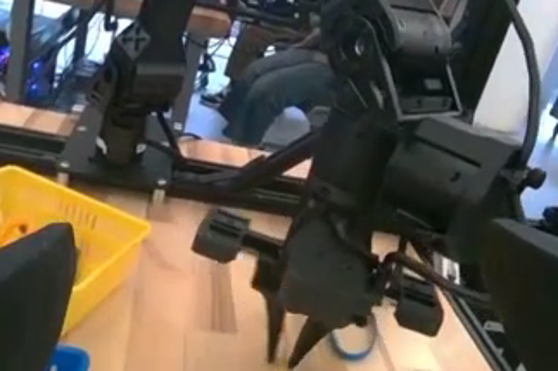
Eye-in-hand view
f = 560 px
After a 0.2 m push forward along its pointing axis, is the end effector still shy of the yellow bin at <11, 197>? Answer: yep
Which way should the end effector shift to line up with the yellow bin at <11, 197>, left or right? Answer: left
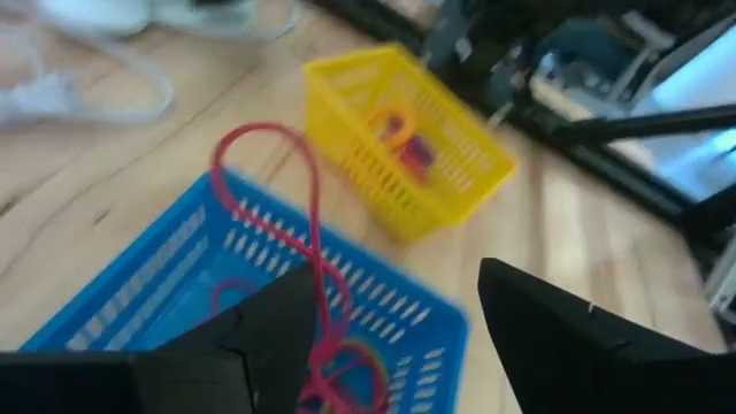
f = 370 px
After a 0.08 m push forward along its pointing axis, is the end effector still shy of the blue slotted plastic bin at <144, 300>? Answer: nope
Which way should the end effector shift to line up with the blue slotted plastic bin at <144, 300>, left or right? Answer: left
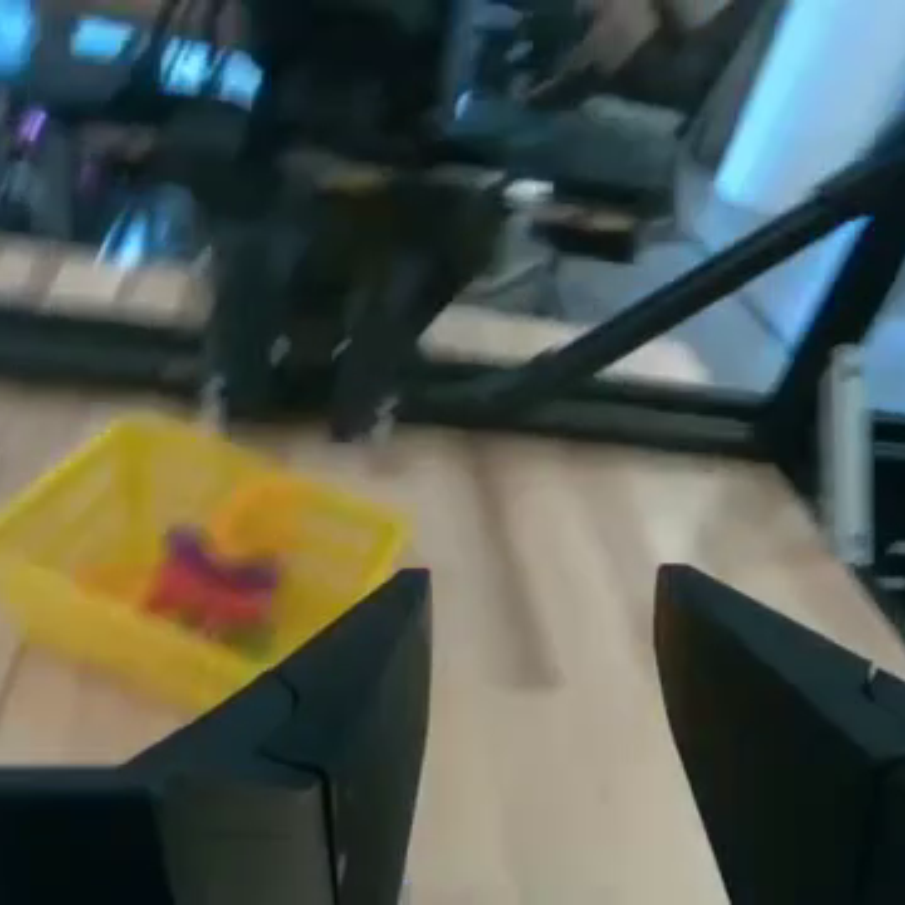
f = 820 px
After a 0.4 m push forward along its pointing axis, is the end effector still shy of the yellow bin at <66, 549>? Answer: nope
Which way should the end effector shift to line up with the yellow bin at <66, 549>, left or right? Answer: left
